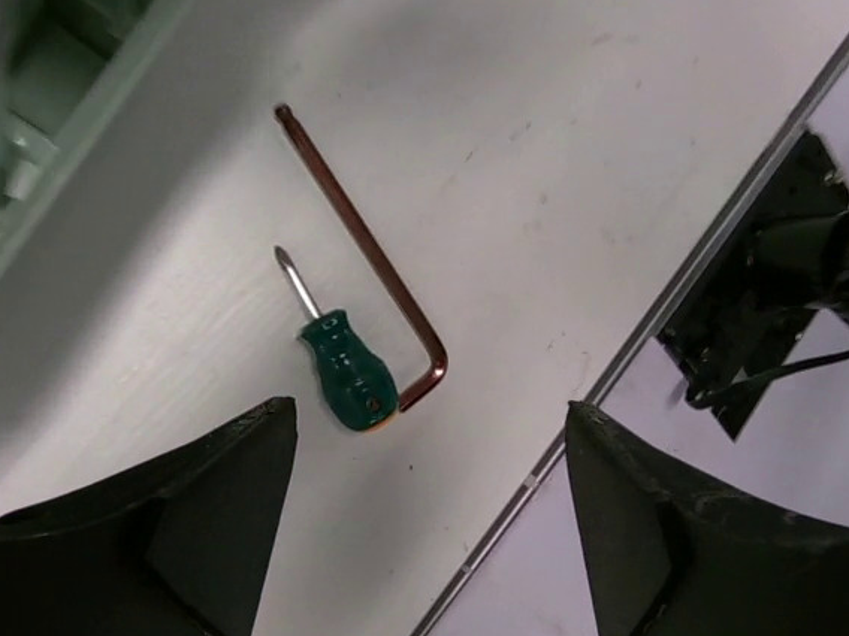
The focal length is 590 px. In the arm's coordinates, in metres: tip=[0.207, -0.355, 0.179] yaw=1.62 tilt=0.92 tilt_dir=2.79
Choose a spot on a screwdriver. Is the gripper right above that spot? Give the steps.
Screwdriver: pixel (359, 387)
Going straight down, the gripper lands at: (295, 363)
Offset right in the image ≈ 0.025 m
Offset up in the image ≈ -0.010 m
Image right, in the arm's axes = (cos(yaw), sin(yaw)) = (cos(1.62), sin(1.62)) = (-0.049, 0.999)
Image up, in the arm's axes = (-sin(yaw), cos(yaw)) = (-0.999, -0.049)
Move = offset right · image right + offset up · image up = 0.025 · (-0.049, 0.999) + (-0.010) · (-0.999, -0.049) = (0.009, 0.025) m
Goal = tip + move = (0.207, -0.355) + (0.009, 0.025) = (0.216, -0.330) m
Distance to move = √(0.009² + 0.025²) = 0.027 m
Lined up (within 0.02 m)? 0.027 ≥ 0.02, so no
